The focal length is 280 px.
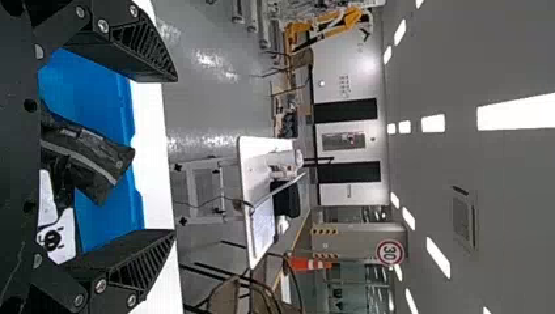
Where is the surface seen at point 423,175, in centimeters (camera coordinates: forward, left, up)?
(550.2, -283.4, -39.8)

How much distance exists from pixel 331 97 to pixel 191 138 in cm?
684.2

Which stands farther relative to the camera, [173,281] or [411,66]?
[411,66]

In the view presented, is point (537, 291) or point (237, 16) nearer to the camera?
point (537, 291)

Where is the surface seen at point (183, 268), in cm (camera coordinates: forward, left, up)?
(194.5, 64.9, -78.3)

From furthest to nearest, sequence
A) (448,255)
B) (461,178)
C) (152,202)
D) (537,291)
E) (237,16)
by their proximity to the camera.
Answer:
(448,255) > (461,178) > (237,16) > (537,291) > (152,202)

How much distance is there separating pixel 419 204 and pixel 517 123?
12.053 ft

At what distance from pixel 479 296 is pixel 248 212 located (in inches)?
149.28

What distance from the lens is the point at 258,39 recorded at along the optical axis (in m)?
4.336

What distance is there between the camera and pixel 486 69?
119.73 inches

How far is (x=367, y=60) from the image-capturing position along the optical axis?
8.345 metres

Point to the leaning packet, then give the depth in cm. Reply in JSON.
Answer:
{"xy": [94, 160], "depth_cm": 36.5}

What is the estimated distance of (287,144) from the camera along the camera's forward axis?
2.225m

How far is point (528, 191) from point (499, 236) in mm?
747

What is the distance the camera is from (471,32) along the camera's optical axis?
3.296 meters

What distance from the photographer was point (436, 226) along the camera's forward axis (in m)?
4.943

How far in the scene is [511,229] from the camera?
2768 millimetres

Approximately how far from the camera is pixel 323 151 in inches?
335.95
